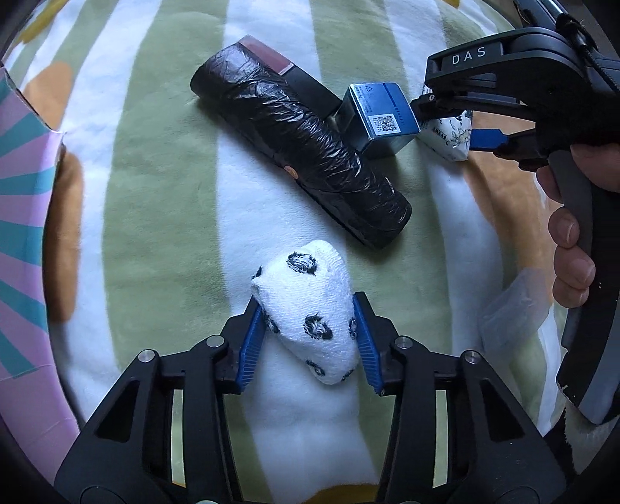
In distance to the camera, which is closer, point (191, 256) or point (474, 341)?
point (191, 256)

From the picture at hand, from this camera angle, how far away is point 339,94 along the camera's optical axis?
128 mm

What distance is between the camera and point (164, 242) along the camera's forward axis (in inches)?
4.05

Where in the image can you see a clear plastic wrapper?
[512, 310]

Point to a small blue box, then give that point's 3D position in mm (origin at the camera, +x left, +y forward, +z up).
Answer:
(382, 114), at (-35, 100, 60)

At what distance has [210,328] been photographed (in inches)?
4.06

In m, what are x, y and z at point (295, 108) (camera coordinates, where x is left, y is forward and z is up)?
(0.007, 0.101, 0.062)

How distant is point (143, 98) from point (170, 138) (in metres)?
0.042

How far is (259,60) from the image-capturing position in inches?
3.94

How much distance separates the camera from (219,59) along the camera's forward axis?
0.094 m

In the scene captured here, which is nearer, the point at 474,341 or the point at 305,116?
the point at 305,116

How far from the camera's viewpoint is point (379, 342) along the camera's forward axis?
0.263 ft

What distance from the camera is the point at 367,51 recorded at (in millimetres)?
131

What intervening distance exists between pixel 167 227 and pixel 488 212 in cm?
21.8

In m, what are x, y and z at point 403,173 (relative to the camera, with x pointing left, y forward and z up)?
(-0.058, 0.136, 0.041)

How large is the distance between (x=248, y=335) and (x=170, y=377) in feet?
0.116

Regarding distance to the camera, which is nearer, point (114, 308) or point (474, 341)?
point (114, 308)

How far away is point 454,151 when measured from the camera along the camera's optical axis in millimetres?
132

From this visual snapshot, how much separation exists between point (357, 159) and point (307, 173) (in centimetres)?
2.5

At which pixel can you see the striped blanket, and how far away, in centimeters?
(163, 187), 10.5 centimeters
